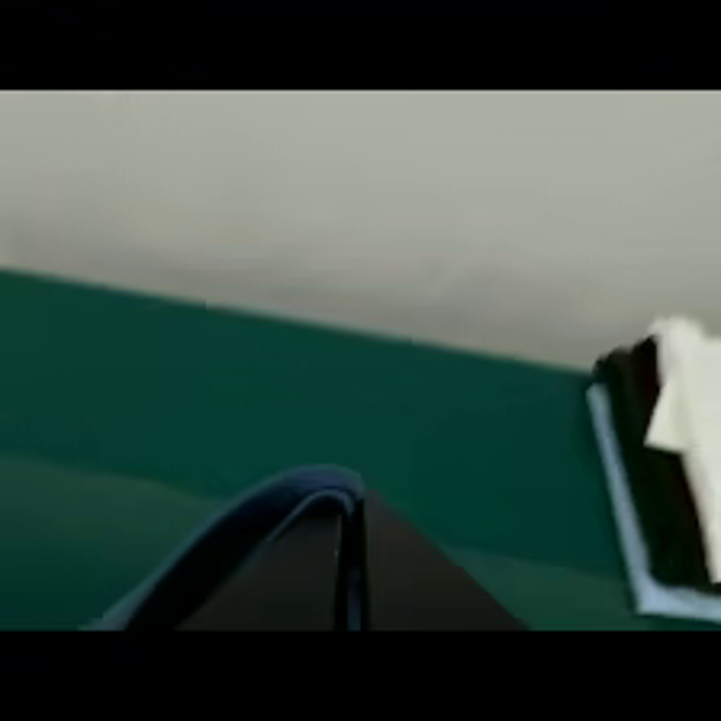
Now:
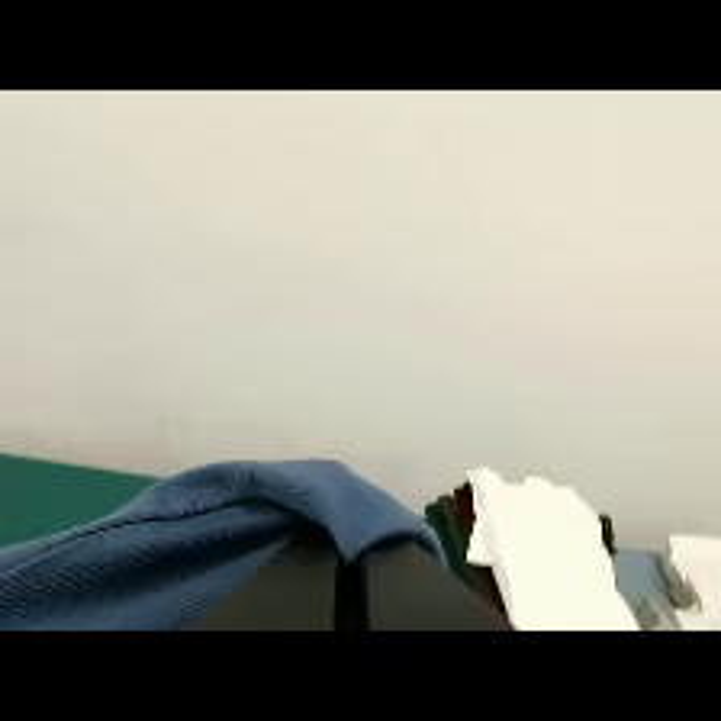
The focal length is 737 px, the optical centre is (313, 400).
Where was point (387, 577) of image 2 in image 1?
on the gripper
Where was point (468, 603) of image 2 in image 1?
on the gripper
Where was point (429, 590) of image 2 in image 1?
on the gripper
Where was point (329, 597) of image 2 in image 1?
on the gripper
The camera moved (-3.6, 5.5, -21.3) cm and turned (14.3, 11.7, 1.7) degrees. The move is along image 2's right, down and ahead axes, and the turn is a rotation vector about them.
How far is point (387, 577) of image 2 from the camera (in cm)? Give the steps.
In image 1: it moves with the camera, so can't triangulate
Depth ≈ 12.3 cm
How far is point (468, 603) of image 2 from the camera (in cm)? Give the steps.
In image 1: it moves with the camera, so can't triangulate
Depth ≈ 11.2 cm
